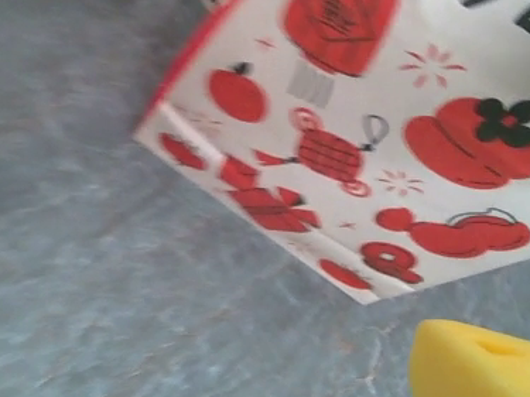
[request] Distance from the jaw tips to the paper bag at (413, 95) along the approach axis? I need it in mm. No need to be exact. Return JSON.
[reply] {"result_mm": 156}
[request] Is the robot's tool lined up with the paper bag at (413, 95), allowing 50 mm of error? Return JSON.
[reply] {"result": false}
